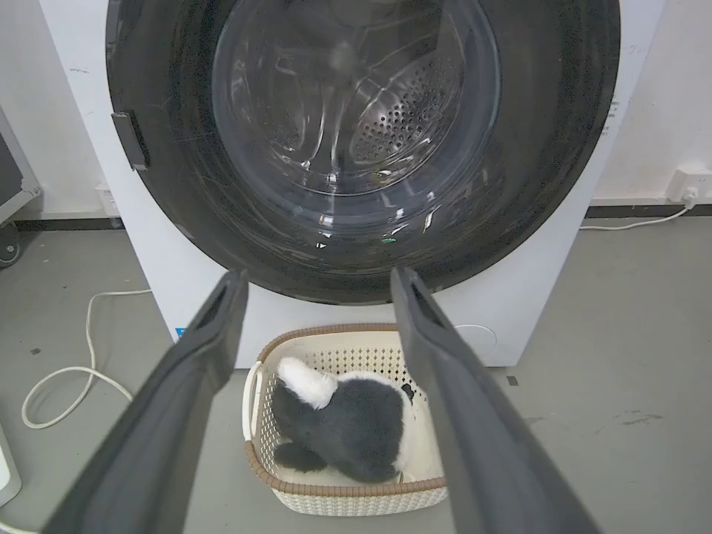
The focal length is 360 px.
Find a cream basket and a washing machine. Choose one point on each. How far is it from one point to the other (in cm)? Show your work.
Cream basket: pixel (347, 347), depth: about 58.7 cm
Washing machine: pixel (340, 139), depth: about 44.3 cm
Offset in the image plane: about 29.1 cm
Depth offset = 58.7 - 44.3 = 14.4 cm
Straight-line distance = sqrt(offset in the image plane^2 + depth offset^2) = sqrt(29.1^2 + 14.4^2) = 32.5 cm
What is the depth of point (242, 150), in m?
0.434
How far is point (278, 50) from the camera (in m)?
0.380
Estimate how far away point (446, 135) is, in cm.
43.0
